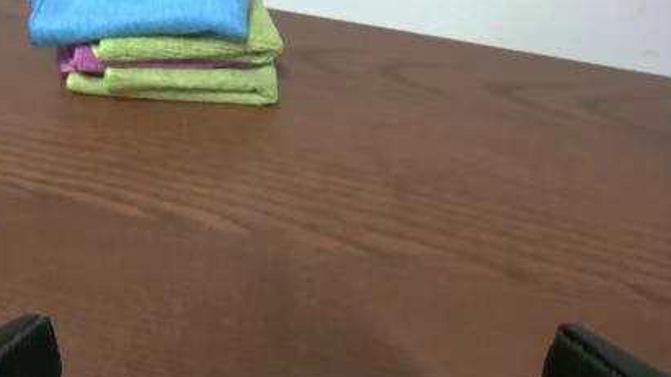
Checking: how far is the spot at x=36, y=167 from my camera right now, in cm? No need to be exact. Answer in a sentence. The spot at x=36, y=167 has a depth from the camera of 34 cm.
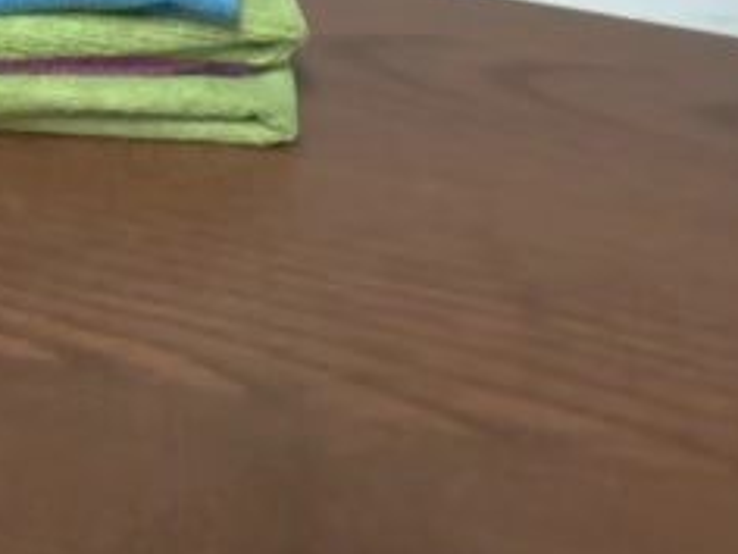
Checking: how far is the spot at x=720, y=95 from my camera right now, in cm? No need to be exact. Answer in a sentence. The spot at x=720, y=95 has a depth from the camera of 55 cm.
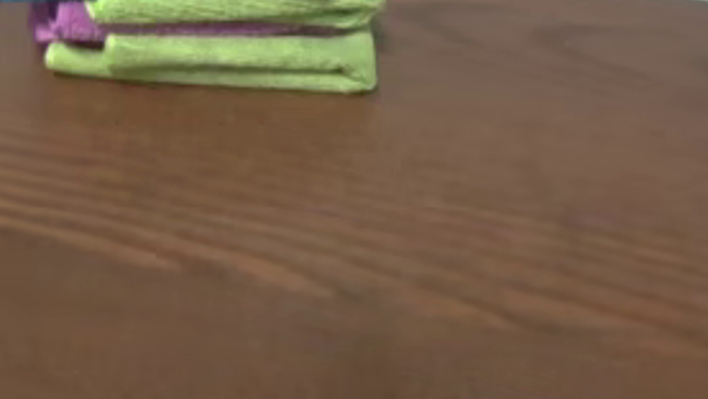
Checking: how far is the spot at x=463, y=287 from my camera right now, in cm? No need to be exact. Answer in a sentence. The spot at x=463, y=287 has a depth from the camera of 34 cm.
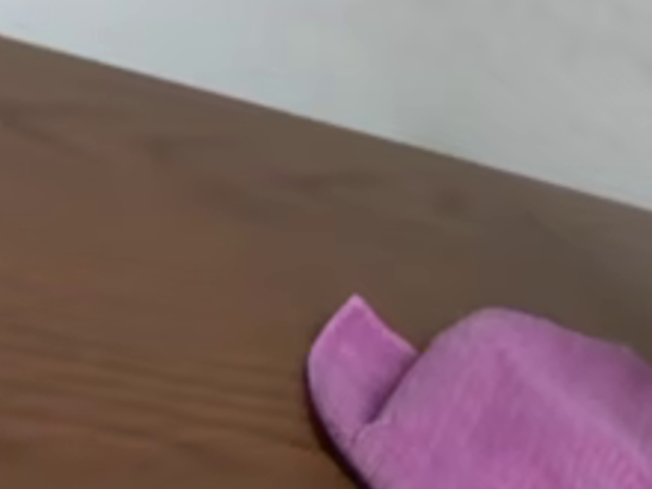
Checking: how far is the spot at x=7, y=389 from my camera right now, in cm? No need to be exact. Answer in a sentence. The spot at x=7, y=389 has a depth from the camera of 37 cm.
